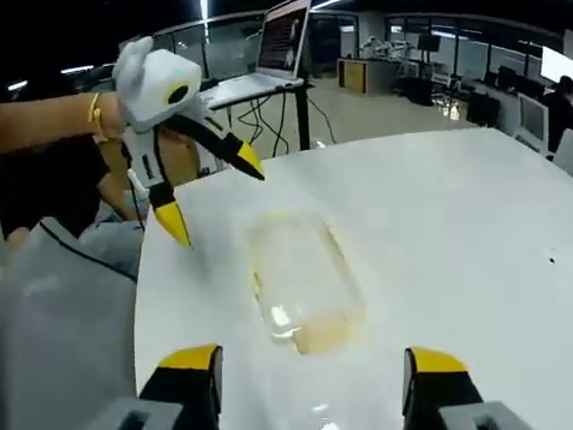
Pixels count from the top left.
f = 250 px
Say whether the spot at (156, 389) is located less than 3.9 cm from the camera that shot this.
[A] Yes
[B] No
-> [B]
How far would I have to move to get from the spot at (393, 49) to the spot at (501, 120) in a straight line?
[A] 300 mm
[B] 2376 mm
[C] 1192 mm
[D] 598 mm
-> [B]
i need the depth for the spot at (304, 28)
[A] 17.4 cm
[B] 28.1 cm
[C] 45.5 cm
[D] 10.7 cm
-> [C]
